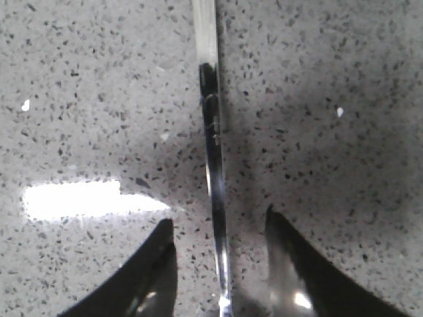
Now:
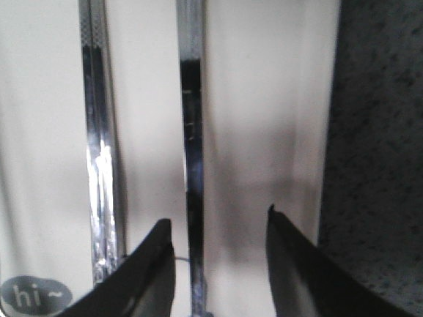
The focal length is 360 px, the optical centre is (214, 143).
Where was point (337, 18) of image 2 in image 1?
out of view
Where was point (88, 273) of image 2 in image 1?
out of view
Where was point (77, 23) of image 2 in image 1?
out of view
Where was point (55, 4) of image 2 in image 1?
out of view
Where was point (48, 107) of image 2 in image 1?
out of view
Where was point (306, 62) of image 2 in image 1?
out of view
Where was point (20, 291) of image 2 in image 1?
out of view
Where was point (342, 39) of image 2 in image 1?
out of view
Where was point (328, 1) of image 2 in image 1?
out of view
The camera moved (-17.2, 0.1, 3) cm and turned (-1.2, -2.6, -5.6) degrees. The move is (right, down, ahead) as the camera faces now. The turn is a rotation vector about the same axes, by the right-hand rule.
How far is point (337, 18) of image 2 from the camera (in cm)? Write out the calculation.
In image 1: out of view, so can't triangulate
Depth ≈ 12.5 cm
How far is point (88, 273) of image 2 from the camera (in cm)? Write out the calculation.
In image 1: out of view, so can't triangulate
Depth ≈ 15.1 cm
